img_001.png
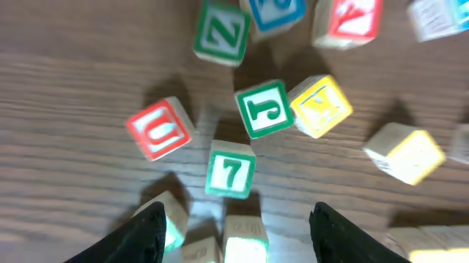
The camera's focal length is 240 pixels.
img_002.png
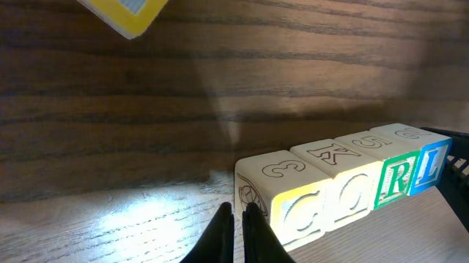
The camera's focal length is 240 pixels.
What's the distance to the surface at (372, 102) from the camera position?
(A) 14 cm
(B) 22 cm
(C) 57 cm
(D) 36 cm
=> (A) 14 cm
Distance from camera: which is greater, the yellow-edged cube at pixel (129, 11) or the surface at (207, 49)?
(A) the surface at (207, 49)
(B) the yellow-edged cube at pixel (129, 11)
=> (A) the surface at (207, 49)
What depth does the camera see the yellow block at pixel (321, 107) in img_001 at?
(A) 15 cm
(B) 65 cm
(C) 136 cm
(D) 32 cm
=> (A) 15 cm
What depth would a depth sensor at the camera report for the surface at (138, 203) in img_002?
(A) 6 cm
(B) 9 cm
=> (B) 9 cm
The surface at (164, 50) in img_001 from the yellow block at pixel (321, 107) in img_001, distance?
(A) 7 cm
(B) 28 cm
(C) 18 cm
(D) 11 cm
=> (D) 11 cm
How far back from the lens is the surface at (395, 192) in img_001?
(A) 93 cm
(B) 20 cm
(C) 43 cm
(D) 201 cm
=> (B) 20 cm
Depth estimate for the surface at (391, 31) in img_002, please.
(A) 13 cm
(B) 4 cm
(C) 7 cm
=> (A) 13 cm
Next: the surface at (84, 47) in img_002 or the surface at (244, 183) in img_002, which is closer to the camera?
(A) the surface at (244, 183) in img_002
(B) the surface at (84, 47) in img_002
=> (B) the surface at (84, 47) in img_002
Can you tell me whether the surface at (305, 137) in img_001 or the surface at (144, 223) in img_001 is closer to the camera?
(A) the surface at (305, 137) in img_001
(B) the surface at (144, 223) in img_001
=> (B) the surface at (144, 223) in img_001
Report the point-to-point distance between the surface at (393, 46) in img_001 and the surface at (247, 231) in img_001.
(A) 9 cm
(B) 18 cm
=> (B) 18 cm
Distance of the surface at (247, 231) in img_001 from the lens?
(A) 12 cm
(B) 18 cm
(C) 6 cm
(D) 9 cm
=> (B) 18 cm
